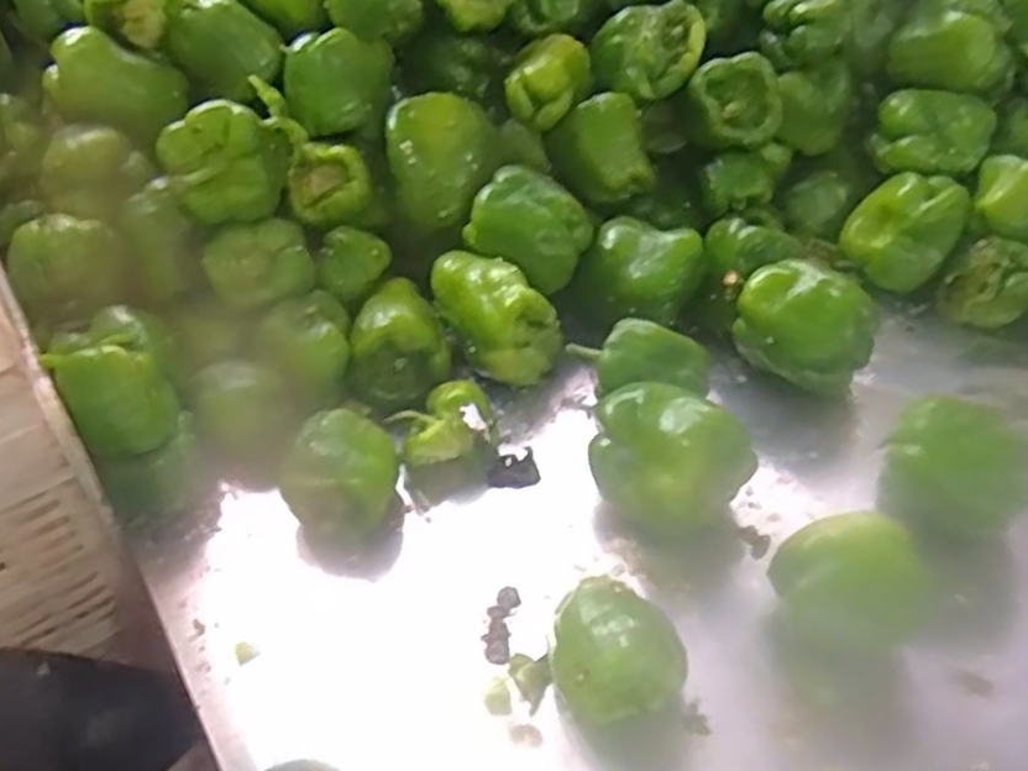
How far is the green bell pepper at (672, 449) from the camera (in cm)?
60.7
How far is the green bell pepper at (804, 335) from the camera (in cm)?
69.6
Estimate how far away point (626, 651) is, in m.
0.482
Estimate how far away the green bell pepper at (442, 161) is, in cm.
72.9
